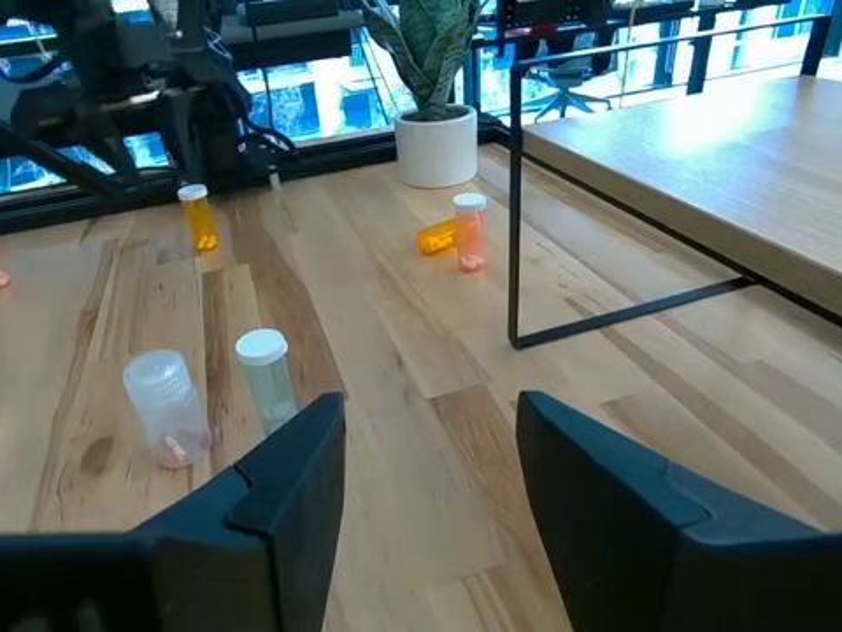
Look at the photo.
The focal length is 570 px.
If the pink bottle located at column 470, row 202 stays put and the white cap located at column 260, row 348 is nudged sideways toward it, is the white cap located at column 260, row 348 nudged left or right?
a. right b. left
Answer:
a
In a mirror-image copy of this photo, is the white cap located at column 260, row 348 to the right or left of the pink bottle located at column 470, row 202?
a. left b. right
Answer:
b
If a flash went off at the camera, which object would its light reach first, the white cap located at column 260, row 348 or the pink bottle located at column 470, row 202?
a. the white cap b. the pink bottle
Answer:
a
